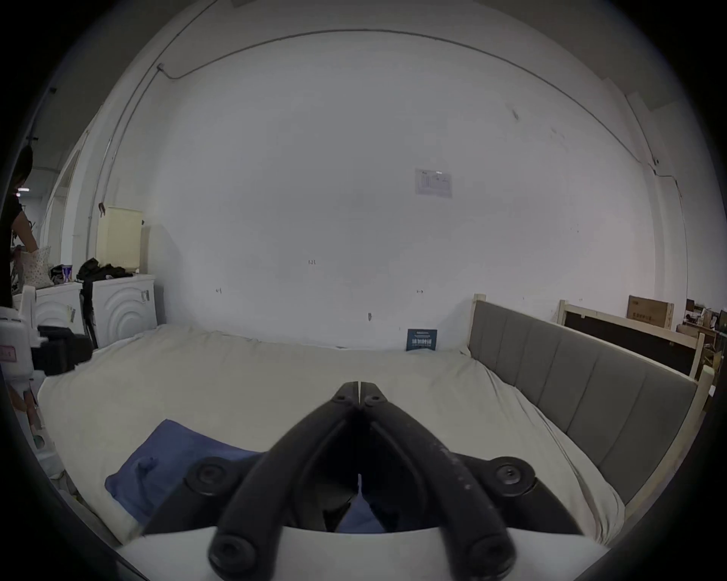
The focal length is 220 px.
(1) If you stretched a string from the spot at (489, 306) straight to the spot at (292, 240), how long would it be?
Solution: approx. 110.9 cm
(2) Say the depth of the spot at (191, 280).
Solution: approx. 119.9 cm
(3) What's the 3D distance the spot at (503, 285) to the spot at (361, 199)?
Solution: approx. 100.8 cm
(4) ok so the spot at (373, 191) and the spot at (489, 306), which one is further away from the camera in this shot
Solution: the spot at (373, 191)
(5) Need depth of the spot at (292, 240) from the camera.
Solution: approx. 116.1 cm
(6) Depth estimate for the spot at (503, 285), please.
Solution: approx. 115.9 cm
(7) does the camera sit more than 180 cm from the spot at (261, 174)
(Y/N)
Solution: N
